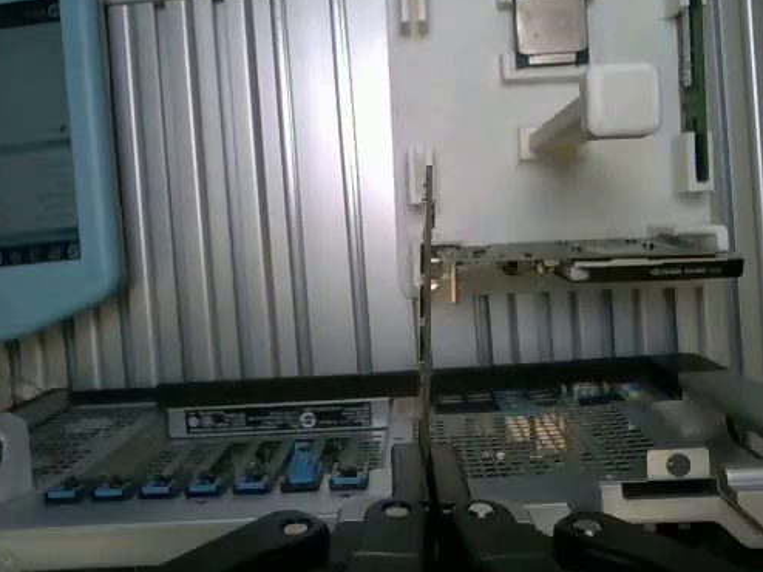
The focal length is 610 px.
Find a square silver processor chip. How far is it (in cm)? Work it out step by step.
Location: (552, 10)
Opposite edges: (516, 25), (585, 21)
Size in the image = √((585 - 516)² + (25 - 21)²) = 69 px
Physical size ≈ 4.2 cm
Distance = focal length · physical size / size in the image = 610 · 4.2 / 69 = 37.1 cm
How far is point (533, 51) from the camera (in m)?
0.370
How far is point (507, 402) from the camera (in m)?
0.353
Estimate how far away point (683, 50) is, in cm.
37.0
